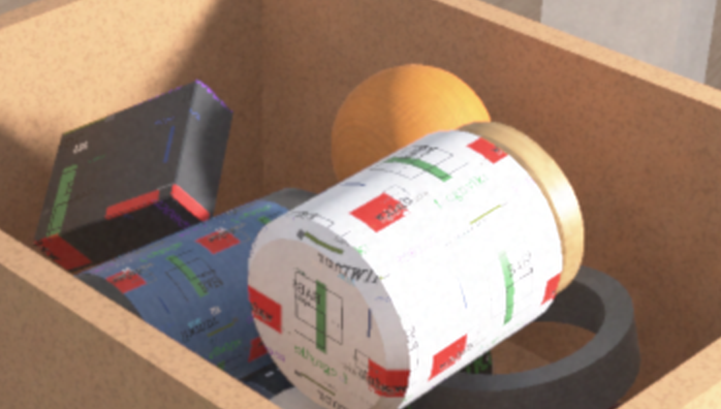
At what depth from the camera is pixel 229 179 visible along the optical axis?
3.076 feet

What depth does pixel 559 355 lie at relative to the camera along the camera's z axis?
84.1 centimetres

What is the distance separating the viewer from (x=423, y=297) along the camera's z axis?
1.942 ft

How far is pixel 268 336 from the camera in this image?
0.637 m

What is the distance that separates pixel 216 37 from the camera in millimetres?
888

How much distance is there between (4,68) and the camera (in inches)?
31.10

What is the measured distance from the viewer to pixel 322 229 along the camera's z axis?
59.4 centimetres

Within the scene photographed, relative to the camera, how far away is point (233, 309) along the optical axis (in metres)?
0.678
